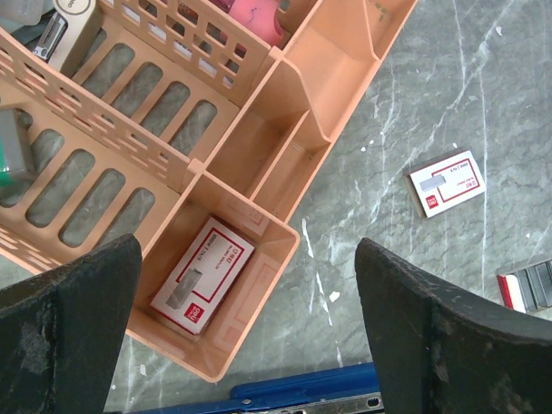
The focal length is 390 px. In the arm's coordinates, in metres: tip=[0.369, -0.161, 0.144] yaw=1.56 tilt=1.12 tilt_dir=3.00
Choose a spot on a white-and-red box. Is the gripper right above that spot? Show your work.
White-and-red box: pixel (192, 291)
Spot straight below the gripper: (206, 260)
Gap right in the image ≈ -0.009 m
Gap up in the image ≈ -0.021 m
Image right, in the arm's axes = (cos(yaw), sin(yaw)) = (cos(1.56), sin(1.56)) = (0.011, 1.000)
Image up, in the arm's axes = (-sin(yaw), cos(yaw)) = (-1.000, 0.011)
Move = gap right * image right + gap up * image up = -0.009 * (0.011, 1.000) + (-0.021) * (-1.000, 0.011) = (0.021, -0.009) m
Goal = tip + move = (0.369, -0.161) + (0.021, -0.009) = (0.390, -0.170) m
Length of the move = sqrt(0.021^2 + (-0.009)^2) = 0.023 m
Lined up (within 0.02 m)? 0.023 >= 0.02, so no
